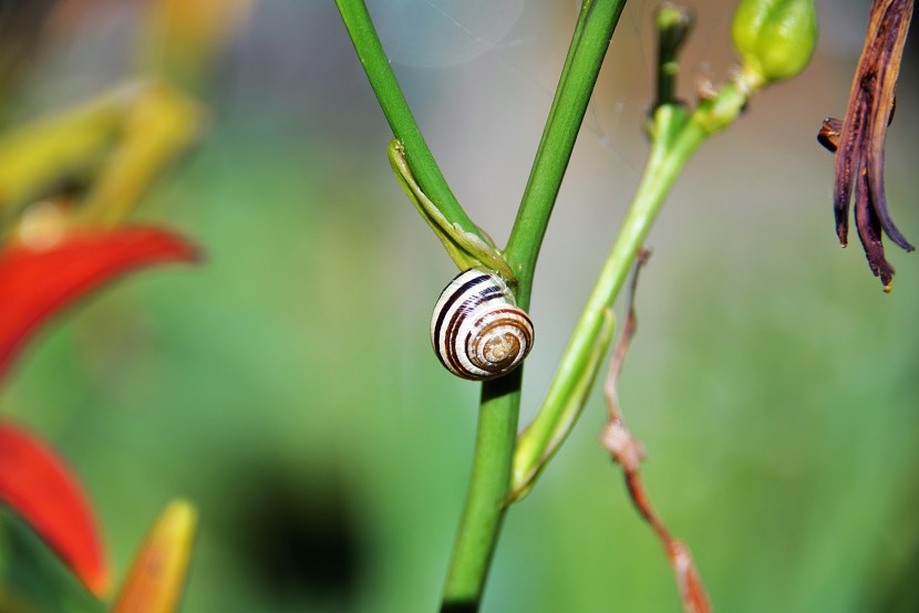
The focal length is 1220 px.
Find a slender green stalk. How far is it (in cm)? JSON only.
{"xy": [613, 276], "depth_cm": 21.5}
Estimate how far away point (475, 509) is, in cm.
20.7
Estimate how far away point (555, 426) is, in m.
0.213
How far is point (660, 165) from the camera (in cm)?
22.3
